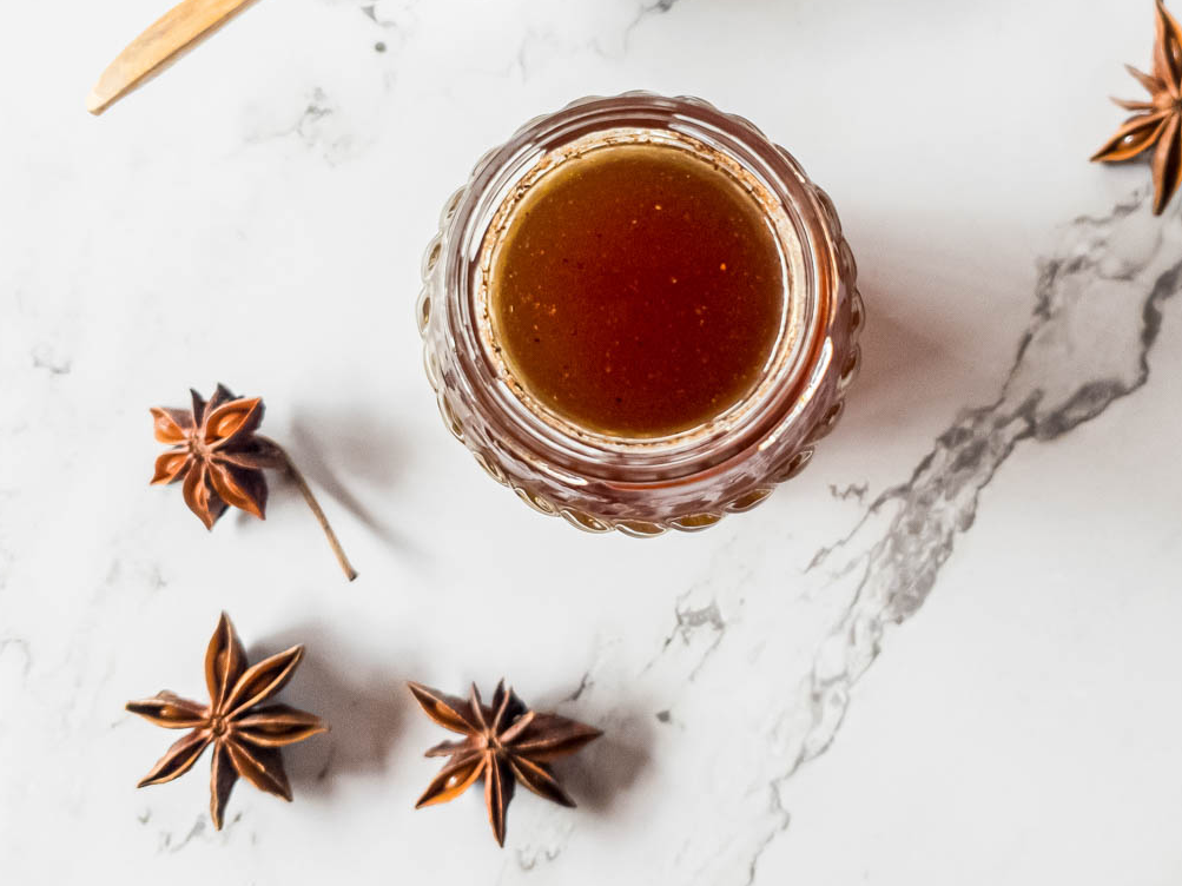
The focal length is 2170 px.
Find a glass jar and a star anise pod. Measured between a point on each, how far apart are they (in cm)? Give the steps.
Glass jar: at (685, 455), depth ≈ 32.1 cm
Star anise pod: at (1177, 105), depth ≈ 34.2 cm
Gap in the image plane ≈ 9.4 cm
Depth gap = 34.2 - 32.1 = 2.1 cm
Straight-line distance = √(gap in the image plane² + depth gap²) = √(9.4² + 2.1²) = 9.6 cm
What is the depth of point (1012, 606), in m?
0.35
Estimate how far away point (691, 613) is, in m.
0.35
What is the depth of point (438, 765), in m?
0.36
